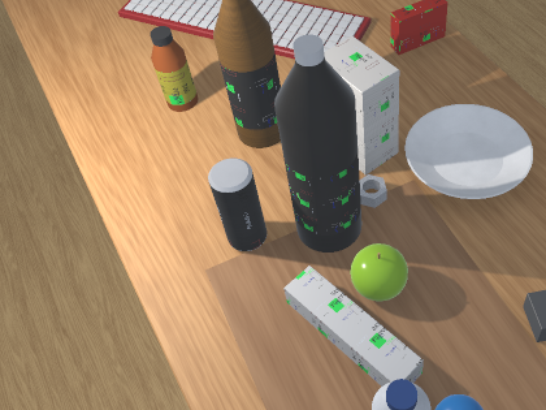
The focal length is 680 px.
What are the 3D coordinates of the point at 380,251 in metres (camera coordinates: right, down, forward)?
(0.128, 0.056, 0.810)

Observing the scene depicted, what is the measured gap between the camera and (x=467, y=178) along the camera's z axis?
36.79 inches

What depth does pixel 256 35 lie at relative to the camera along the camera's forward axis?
875 mm

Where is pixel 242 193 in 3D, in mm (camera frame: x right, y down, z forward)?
(-35, -14, 819)

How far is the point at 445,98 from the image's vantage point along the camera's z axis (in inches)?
40.93

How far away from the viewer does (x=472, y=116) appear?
0.99 metres

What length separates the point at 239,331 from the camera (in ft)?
2.77

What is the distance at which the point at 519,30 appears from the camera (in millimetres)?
2377

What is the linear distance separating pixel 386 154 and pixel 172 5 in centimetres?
51.8

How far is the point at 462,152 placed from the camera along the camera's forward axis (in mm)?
964

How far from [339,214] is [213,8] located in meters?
0.56

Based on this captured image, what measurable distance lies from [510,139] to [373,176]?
0.21 metres

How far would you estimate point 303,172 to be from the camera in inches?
30.48

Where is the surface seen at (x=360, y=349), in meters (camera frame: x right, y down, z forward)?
(0.099, 0.163, 0.767)

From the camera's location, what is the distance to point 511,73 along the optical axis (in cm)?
225.1
